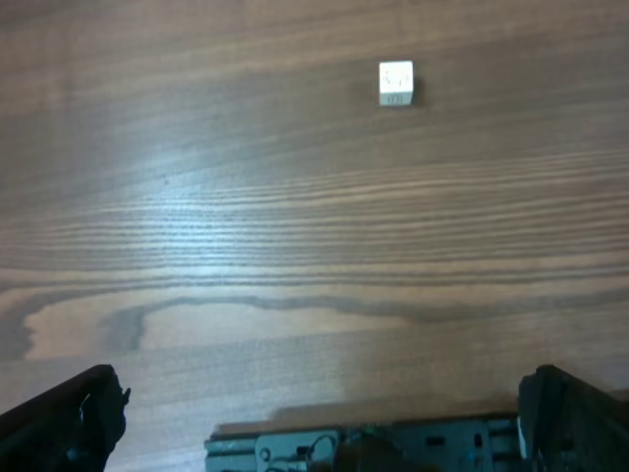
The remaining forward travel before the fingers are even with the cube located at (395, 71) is 33.7 centimetres.
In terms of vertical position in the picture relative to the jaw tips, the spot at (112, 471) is further down.
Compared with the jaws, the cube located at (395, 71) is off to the right.
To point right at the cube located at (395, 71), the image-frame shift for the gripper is up.
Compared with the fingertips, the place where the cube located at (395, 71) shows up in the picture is higher.
